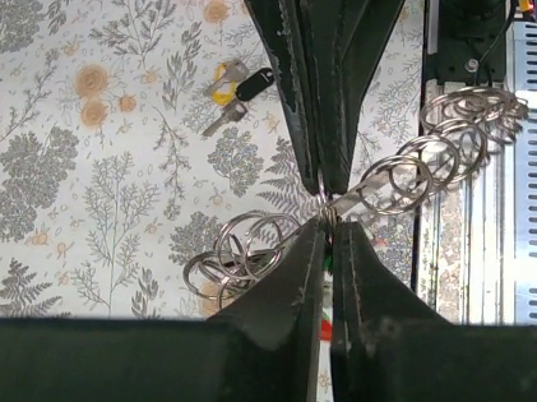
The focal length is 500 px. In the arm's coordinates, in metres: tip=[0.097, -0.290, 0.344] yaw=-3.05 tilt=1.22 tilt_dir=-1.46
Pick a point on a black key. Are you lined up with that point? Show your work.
Black key: at (255, 84)
Going straight down, the gripper lands at: (360, 307)
Gap right in the picture: about -0.107 m
Gap up in the picture: about 0.229 m
Picture right, in the arm's axes = (cos(yaw), sin(yaw)) = (cos(-3.05), sin(-3.05)) = (-0.996, -0.091)
Picture up, in the arm's axes = (-sin(yaw), cos(yaw)) = (0.091, -0.996)
Move = gap right * picture right + gap up * picture up = -0.107 * (-0.996, -0.091) + 0.229 * (0.091, -0.996) = (0.127, -0.218) m
Goal = tip + move = (0.097, -0.290) + (0.127, -0.218) = (0.224, -0.508) m
Length of the move = sqrt(0.127^2 + (-0.218)^2) = 0.252 m
Lined up (within 0.02 m)? 0.252 >= 0.02, so no
